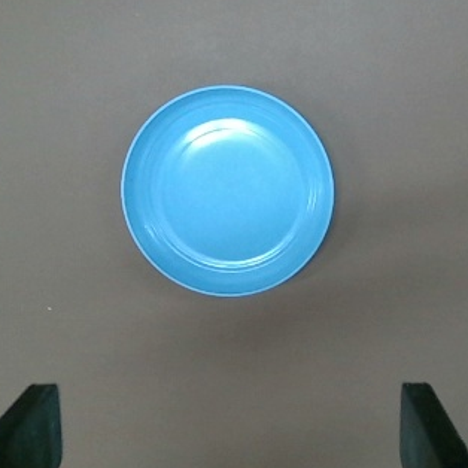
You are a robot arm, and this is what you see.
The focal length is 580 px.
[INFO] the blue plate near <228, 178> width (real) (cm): 19.7
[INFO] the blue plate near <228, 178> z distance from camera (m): 0.552
